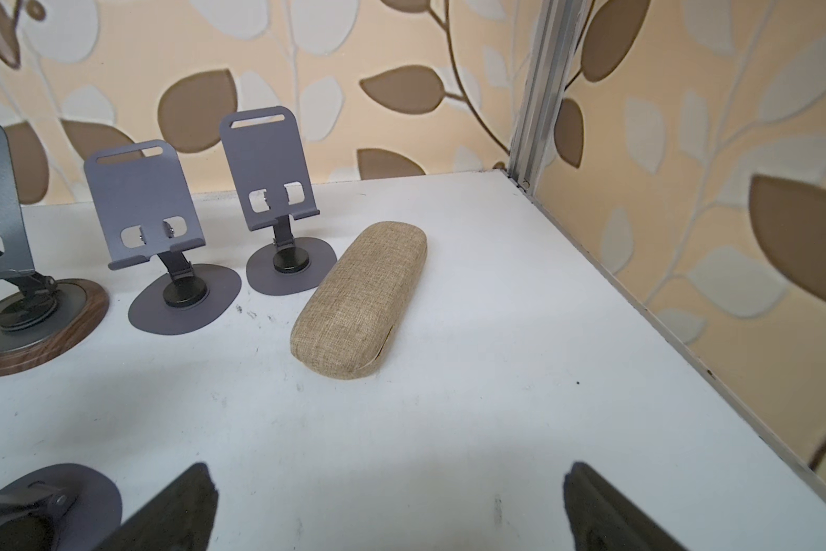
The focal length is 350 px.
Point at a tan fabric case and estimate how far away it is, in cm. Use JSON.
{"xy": [361, 297], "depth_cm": 24.5}
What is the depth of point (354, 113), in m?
0.454
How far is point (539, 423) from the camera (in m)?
0.218
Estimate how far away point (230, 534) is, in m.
0.175
